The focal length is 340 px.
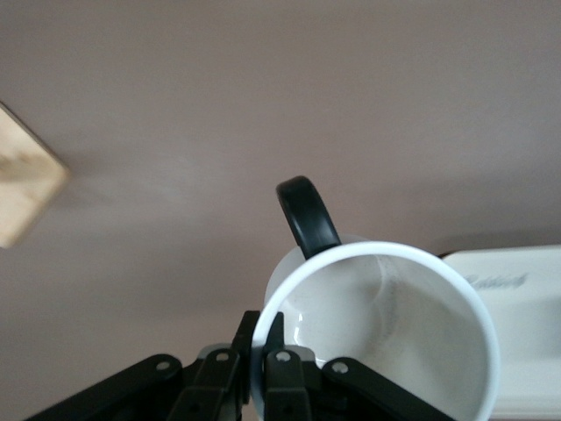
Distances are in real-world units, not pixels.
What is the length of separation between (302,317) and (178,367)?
9.0 cm

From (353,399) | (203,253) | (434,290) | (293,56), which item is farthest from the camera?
(203,253)

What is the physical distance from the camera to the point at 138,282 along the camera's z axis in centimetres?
49.2

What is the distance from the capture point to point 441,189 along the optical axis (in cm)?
43.4

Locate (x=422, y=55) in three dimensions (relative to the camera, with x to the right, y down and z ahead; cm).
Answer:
(17.5, -19.9, 42.2)

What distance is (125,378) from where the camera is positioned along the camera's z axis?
0.104 meters

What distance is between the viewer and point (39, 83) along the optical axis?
48.2cm

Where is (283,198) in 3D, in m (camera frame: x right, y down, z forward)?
(0.000, -0.006, 0.139)

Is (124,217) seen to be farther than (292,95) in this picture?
Yes

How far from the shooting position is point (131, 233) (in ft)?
1.596

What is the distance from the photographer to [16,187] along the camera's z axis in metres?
0.489

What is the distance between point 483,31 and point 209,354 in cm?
48.4

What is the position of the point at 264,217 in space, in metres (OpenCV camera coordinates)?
(-0.026, 0.005, 0.463)

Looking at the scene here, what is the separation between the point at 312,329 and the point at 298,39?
0.382 metres

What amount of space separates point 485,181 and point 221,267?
0.364 meters

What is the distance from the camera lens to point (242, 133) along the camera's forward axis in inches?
17.97

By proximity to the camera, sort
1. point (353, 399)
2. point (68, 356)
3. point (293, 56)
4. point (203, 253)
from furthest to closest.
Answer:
point (68, 356) > point (203, 253) > point (293, 56) > point (353, 399)

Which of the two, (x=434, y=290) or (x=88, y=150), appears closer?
(x=434, y=290)

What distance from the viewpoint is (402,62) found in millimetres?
426

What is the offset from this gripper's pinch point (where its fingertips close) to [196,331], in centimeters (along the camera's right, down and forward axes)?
(-11.5, 10.8, 32.4)

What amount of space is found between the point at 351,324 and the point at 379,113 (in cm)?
32.4

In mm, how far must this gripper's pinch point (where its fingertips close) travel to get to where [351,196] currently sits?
312

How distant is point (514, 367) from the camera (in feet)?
1.436

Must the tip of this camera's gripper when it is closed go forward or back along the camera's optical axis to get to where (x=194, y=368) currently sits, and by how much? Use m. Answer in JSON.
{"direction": "back", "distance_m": 0.046}

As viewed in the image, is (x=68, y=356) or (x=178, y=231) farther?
(x=68, y=356)

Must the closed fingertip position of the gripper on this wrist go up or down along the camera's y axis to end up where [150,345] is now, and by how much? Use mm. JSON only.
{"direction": "down", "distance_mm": 131}

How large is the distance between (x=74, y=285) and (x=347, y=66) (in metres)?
0.498
